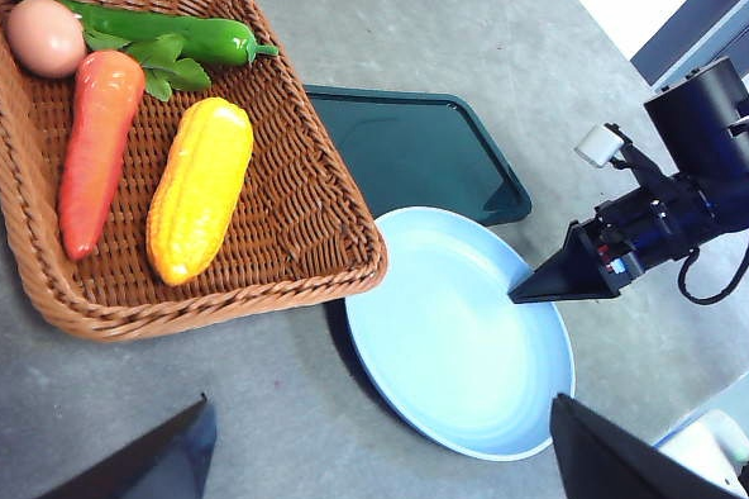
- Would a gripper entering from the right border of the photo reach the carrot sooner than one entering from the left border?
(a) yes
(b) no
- (b)
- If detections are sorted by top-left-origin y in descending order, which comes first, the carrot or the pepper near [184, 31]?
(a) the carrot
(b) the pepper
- (a)
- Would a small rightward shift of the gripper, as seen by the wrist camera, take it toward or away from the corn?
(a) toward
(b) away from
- (b)
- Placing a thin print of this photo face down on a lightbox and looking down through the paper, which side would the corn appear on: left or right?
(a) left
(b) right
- (b)
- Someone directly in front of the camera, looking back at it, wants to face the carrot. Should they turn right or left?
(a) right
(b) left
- (a)
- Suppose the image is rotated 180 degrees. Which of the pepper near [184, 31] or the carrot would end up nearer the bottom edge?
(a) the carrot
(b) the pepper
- (b)
